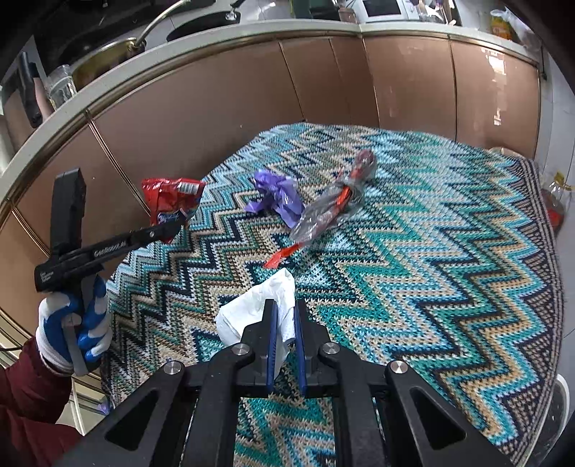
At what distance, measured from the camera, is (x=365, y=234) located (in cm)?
20.5

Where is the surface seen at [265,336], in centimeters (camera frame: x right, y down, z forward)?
(-0.8, 3.5, 8.6)

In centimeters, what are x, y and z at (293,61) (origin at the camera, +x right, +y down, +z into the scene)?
(3.0, -61.2, 52.5)

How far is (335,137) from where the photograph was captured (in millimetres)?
362

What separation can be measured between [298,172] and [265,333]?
0.916ft

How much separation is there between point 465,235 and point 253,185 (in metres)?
0.30

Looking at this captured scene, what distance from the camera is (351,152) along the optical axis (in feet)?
1.04

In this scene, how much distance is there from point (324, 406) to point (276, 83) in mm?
734

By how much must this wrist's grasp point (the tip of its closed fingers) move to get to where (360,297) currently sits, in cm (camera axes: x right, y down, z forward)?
(5.9, 0.1, 3.6)

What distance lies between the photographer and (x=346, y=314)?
0.16 metres

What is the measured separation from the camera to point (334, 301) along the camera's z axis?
171 millimetres

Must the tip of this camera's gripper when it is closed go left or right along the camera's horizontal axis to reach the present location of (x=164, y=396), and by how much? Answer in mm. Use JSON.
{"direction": "left", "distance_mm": 36}

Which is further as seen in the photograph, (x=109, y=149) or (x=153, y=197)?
(x=109, y=149)

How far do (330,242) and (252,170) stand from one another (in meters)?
0.23

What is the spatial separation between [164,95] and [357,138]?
42.5cm

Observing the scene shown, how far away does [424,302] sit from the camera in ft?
0.47

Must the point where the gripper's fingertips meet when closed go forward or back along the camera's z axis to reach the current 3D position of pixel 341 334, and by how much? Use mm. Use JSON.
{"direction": "forward", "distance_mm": 22}

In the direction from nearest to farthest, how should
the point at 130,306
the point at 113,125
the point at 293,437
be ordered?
the point at 293,437
the point at 130,306
the point at 113,125

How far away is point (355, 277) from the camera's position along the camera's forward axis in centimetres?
17.9

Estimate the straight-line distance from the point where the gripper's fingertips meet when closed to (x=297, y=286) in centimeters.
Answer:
6.2

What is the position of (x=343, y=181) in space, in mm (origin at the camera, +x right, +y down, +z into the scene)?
(64, -74, 227)

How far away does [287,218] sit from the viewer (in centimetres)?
23.3

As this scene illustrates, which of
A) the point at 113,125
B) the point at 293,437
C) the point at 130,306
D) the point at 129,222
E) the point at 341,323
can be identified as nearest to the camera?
the point at 293,437

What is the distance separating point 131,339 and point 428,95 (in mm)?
1309

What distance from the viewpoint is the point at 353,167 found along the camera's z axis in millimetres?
238

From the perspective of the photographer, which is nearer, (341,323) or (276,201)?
(341,323)

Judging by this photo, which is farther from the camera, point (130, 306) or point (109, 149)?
point (109, 149)
